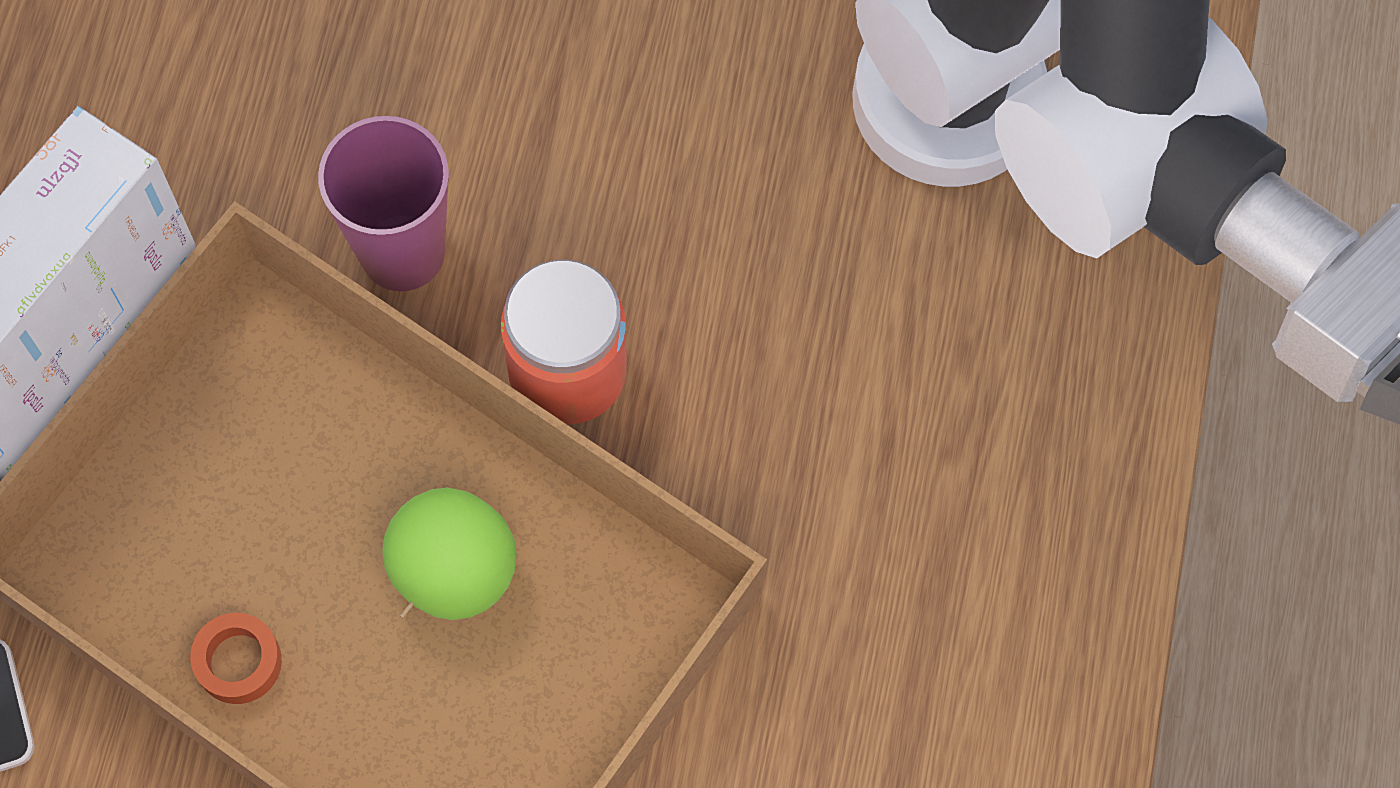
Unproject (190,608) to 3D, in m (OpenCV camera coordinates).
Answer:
(-0.298, 0.126, 1.418)

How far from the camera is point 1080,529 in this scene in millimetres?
1448

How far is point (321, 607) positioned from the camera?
55.88 inches

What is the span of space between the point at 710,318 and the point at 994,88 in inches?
8.81

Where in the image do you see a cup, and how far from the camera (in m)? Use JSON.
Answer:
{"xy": [389, 194], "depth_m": 1.477}

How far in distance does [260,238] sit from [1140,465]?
545mm

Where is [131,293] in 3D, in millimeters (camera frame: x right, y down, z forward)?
(-325, -57, 1383)

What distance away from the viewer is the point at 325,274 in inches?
55.74

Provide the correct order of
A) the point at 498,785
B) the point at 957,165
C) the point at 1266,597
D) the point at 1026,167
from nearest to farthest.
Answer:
the point at 1026,167 < the point at 498,785 < the point at 957,165 < the point at 1266,597

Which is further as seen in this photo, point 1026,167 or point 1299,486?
point 1299,486

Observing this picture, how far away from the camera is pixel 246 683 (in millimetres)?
1384

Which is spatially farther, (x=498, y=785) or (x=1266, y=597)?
(x=1266, y=597)

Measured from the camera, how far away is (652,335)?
4.867 ft

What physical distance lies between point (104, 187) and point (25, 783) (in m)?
0.350

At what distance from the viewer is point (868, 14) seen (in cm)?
142.7

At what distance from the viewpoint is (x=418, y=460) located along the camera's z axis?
1.451 meters

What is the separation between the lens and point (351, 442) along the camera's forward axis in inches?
57.23

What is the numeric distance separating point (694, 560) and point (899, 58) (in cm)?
32.0
